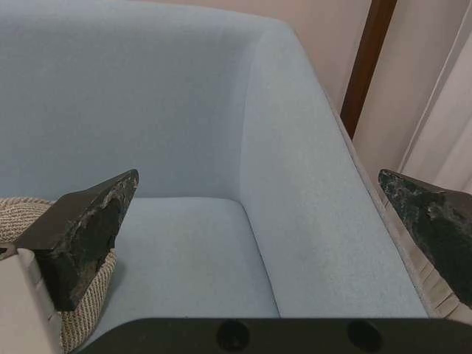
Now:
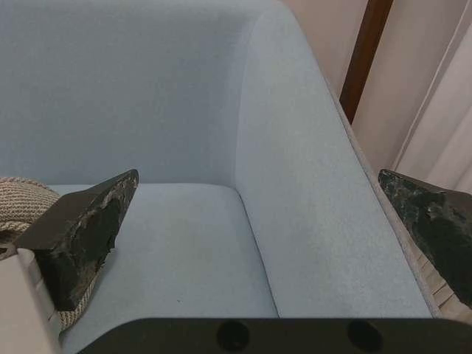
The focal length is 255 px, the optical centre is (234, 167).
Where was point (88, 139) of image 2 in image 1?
[95, 155]
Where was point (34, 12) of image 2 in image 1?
[46, 37]
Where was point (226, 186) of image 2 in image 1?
[231, 199]
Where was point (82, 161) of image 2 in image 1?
[89, 176]
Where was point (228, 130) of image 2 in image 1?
[232, 144]
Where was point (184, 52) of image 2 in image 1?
[189, 71]
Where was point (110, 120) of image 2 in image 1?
[116, 137]
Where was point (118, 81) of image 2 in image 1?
[125, 99]
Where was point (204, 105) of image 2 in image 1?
[209, 121]
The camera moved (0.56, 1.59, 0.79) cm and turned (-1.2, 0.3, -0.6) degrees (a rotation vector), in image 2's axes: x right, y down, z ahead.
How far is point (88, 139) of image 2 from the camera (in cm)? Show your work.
In image 1: (95, 155)
Lens distortion: small
With the camera's turn undone = (95, 155) rotated by (1.2, -0.3, 0.6) degrees = (93, 148)
Shift in y = 148 - 139 = 9 px, too small to triangulate
Depth ≈ 45.5 cm
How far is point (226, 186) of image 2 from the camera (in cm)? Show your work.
In image 1: (231, 199)
Lens distortion: small
With the camera's turn undone = (231, 199) rotated by (1.2, -0.3, 0.6) degrees = (229, 194)
Shift in y = 194 - 186 = 8 px, too small to triangulate
Depth ≈ 53.4 cm
